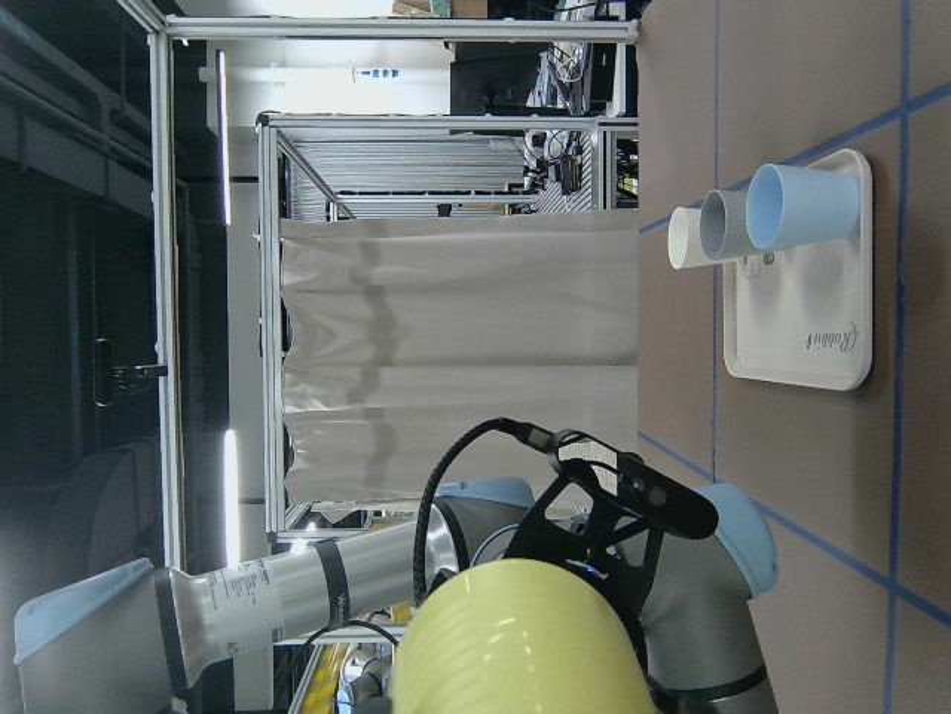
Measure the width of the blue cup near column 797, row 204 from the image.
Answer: 2.5 inches
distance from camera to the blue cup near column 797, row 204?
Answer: 23.2 inches
